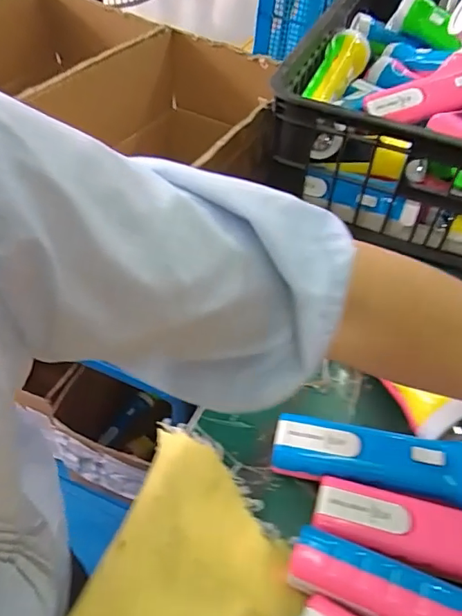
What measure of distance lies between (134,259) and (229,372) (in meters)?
0.093

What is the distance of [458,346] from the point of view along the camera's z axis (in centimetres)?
26.9

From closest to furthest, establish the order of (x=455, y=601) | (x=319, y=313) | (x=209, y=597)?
(x=319, y=313) < (x=455, y=601) < (x=209, y=597)

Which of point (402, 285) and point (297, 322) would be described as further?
point (402, 285)

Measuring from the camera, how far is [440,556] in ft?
0.930

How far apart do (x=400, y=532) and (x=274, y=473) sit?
9.8cm

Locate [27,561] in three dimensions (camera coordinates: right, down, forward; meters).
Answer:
(-0.137, 0.174, 0.328)

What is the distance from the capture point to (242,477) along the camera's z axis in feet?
1.154

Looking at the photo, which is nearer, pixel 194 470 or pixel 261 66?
pixel 194 470

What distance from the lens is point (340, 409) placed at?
40.5cm

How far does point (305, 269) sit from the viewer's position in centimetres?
22.9

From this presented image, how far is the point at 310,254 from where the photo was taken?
0.234 meters

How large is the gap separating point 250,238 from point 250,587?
22.2cm

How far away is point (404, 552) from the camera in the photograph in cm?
28.7

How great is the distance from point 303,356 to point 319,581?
142 millimetres

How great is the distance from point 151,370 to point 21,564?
17.5 cm

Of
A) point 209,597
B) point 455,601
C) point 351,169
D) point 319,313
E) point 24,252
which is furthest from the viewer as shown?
point 351,169

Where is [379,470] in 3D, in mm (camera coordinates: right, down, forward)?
(106, 115, 327)

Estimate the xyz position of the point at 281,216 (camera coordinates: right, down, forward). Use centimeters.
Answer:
(2.5, -4.2, 22.9)

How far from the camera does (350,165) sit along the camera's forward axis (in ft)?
1.776

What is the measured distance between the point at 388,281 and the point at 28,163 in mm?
186

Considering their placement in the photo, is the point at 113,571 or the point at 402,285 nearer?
the point at 402,285

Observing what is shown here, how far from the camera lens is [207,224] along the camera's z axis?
0.702ft
